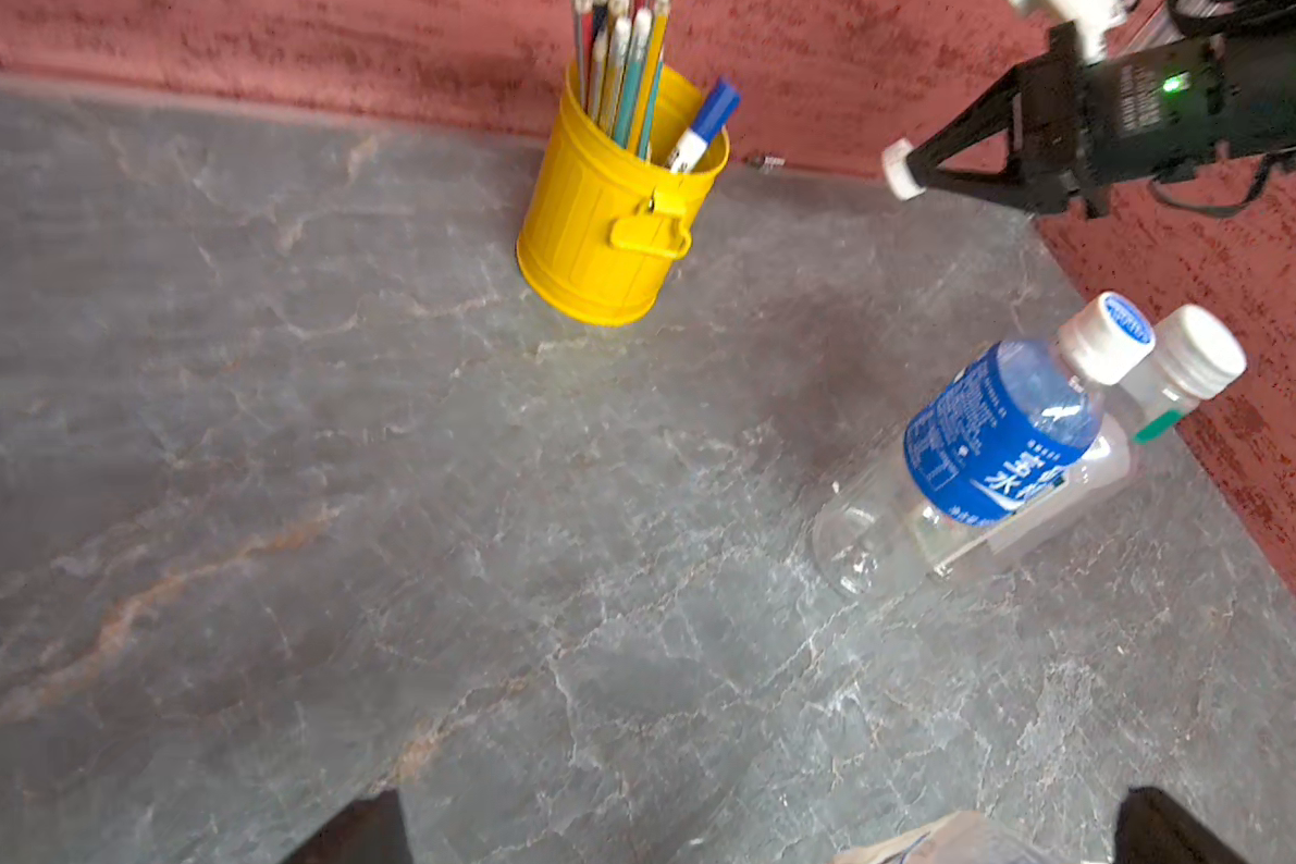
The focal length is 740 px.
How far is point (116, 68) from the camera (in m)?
0.404
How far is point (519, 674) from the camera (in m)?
0.319
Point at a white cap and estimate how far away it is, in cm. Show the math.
Position in the image: (1107, 340)
Endpoints: (1075, 367), (1138, 311)
Apparent size = √((1138 - 1075)² + (367 - 311)²) = 84 px
Physical size ≈ 3.5 cm
Depth = focal length · physical size / apparent size = 740 · 3.5 / 84 = 30.8 cm
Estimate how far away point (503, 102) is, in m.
0.520
